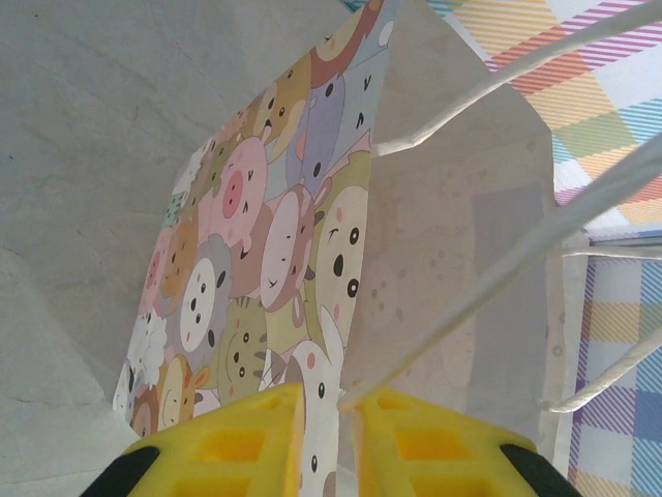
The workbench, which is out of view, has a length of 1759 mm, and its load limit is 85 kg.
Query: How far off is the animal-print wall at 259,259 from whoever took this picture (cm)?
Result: 18.6 cm.
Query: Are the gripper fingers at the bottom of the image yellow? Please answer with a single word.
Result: Yes
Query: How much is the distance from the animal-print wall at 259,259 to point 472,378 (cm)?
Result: 14.3 cm.
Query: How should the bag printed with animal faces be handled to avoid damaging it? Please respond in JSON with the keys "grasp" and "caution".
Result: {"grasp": "Hold it gently by its cord handle or its upper edge.", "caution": "Avoid squeezing or pulling hard, as the paper may crease or tear."}
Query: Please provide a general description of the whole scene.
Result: A paper bag decorated with cartoon animal faces lies open on a grey surface, with a gripper positioned near it. To the right, there is a colourful checked pattern, and pale cord handles are visible.
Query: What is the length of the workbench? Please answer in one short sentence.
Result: The length of the workbench is 1759 mm.
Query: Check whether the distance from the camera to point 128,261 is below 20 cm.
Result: Nope.
